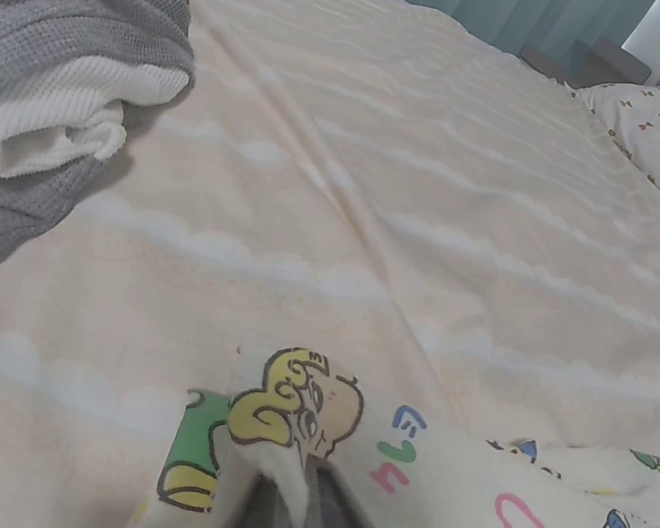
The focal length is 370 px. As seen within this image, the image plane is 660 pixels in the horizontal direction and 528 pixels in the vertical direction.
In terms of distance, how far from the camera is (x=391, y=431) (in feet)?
0.357

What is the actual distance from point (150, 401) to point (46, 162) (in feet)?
0.339

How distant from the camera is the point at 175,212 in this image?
15.6 centimetres

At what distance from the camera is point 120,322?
0.386ft

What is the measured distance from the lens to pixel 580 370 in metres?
0.192

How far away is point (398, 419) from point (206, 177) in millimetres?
140

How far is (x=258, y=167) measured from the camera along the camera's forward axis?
7.47 inches

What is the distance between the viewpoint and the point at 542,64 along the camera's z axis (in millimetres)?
1235

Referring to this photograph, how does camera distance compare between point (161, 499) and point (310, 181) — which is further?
point (310, 181)

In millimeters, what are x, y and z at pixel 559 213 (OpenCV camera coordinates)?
(217, -48, 317)

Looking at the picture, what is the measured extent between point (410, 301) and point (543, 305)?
0.354 ft

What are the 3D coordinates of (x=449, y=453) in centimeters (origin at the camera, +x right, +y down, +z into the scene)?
(4.1, 6.3, 11.1)

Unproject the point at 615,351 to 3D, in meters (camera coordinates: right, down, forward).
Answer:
(0.205, 0.060, 0.222)

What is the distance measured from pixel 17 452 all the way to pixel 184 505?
0.055 meters

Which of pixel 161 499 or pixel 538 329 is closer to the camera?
pixel 161 499

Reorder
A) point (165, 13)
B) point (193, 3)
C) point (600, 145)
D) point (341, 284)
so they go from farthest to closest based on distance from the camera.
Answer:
point (600, 145)
point (193, 3)
point (165, 13)
point (341, 284)

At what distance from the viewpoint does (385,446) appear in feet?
0.346

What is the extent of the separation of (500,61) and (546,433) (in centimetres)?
91.8

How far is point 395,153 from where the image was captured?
25.9cm

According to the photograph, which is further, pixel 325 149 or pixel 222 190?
pixel 325 149

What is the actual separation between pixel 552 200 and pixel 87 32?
0.382m

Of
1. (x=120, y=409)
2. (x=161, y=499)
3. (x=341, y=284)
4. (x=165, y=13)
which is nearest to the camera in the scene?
(x=161, y=499)

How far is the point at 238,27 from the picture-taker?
328 mm
